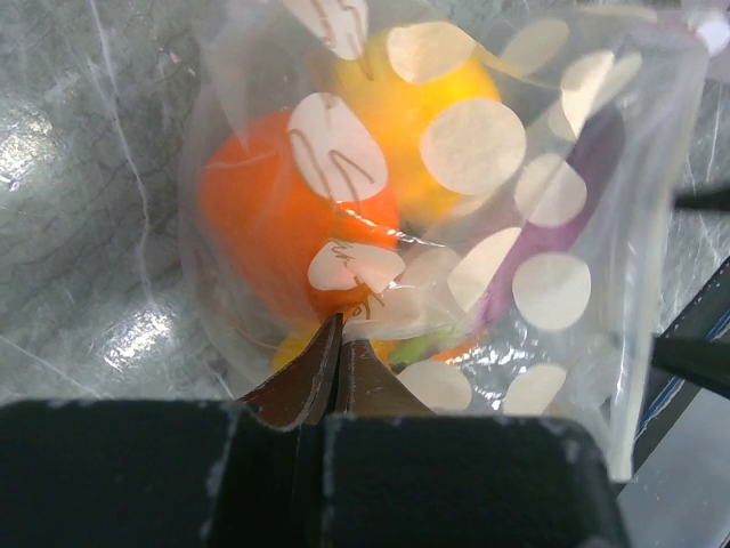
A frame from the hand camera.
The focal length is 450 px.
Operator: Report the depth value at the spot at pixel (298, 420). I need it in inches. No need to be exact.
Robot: 3 inches
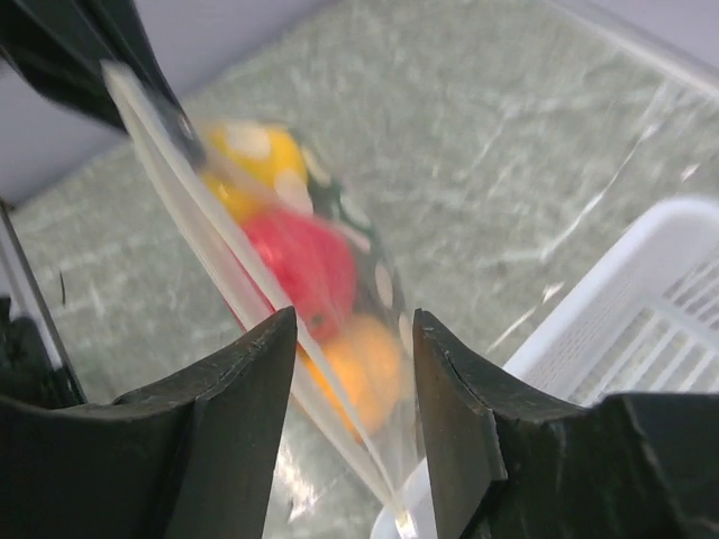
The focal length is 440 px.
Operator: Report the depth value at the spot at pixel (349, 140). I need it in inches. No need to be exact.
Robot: 21 inches
